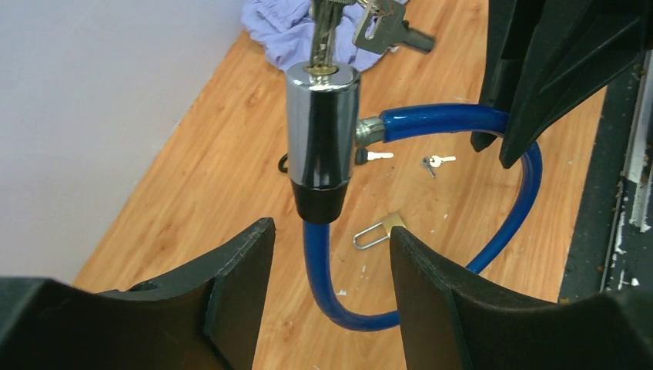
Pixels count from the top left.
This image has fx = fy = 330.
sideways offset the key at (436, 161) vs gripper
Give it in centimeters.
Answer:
Right 14.1 centimeters
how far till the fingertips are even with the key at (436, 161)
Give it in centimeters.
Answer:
24.8 centimeters
